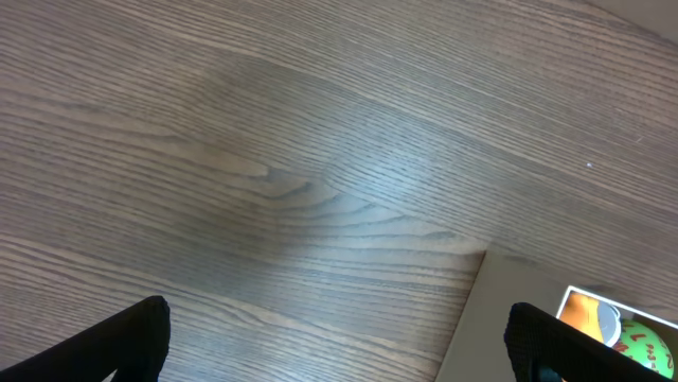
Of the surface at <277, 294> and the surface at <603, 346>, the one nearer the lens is the surface at <603, 346>.
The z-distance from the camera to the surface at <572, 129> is 13.3 inches.
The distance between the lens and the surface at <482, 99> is 12.8 inches.
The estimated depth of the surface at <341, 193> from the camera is 12.3 inches.
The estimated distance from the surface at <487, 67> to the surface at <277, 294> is 11.3 inches.
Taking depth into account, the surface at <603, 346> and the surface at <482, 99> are 11.5 inches apart.
